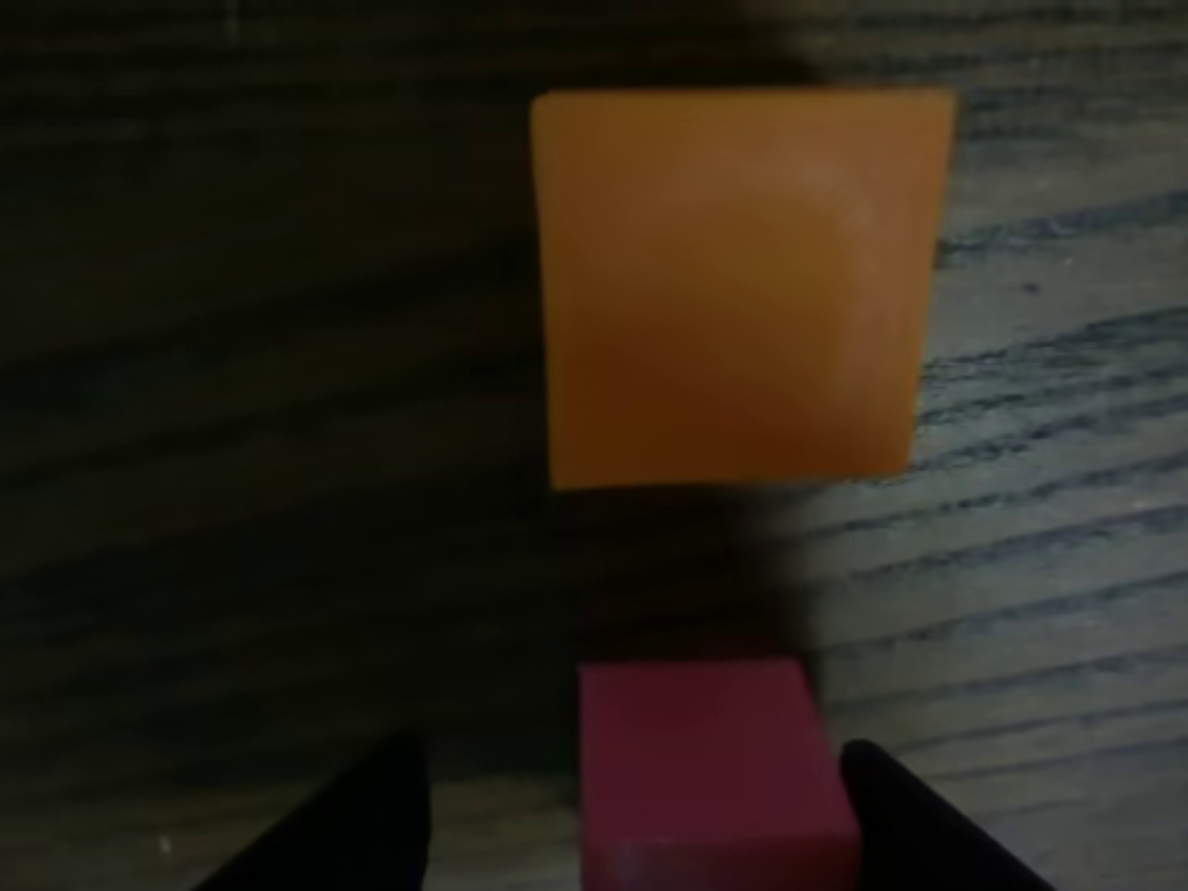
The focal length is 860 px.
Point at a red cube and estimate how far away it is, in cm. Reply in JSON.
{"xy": [718, 816], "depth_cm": 7.6}
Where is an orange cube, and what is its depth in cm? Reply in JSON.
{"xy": [739, 206], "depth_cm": 5.2}
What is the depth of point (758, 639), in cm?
10.0
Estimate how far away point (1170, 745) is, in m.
0.110
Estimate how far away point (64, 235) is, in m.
0.077
